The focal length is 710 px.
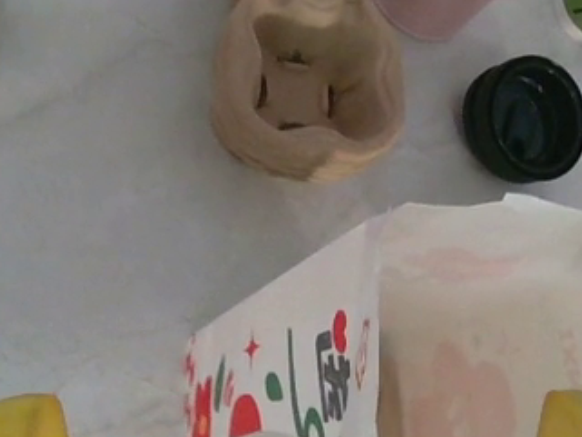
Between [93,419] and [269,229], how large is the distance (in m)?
0.15

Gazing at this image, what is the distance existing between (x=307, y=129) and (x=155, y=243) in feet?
0.37

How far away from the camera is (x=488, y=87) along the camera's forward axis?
0.49 m

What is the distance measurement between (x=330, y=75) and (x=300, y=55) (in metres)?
0.02

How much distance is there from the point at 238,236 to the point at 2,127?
0.15 m

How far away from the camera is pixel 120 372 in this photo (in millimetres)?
392

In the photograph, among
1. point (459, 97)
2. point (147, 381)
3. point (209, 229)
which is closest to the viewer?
point (147, 381)

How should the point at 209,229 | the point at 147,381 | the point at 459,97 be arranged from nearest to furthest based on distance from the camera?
1. the point at 147,381
2. the point at 209,229
3. the point at 459,97

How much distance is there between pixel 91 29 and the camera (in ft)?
1.45

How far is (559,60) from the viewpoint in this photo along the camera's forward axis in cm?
58.7

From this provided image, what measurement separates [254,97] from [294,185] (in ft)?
0.31

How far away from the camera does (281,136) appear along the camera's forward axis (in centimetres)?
37.6

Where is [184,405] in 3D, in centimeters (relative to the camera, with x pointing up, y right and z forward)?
(-10.2, -5.8, 39.9)

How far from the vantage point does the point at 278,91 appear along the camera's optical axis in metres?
0.43

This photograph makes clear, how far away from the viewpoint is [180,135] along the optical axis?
17.49 inches

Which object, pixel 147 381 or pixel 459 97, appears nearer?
pixel 147 381

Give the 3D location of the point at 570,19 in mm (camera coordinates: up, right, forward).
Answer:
(169, 237, 589)

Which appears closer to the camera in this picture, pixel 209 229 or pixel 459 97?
pixel 209 229

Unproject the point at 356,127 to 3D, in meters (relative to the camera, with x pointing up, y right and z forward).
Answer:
(0.054, 0.039, 0.423)

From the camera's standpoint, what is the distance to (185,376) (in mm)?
402

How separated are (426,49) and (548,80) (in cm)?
9.2

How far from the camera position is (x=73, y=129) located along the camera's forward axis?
1.380 feet
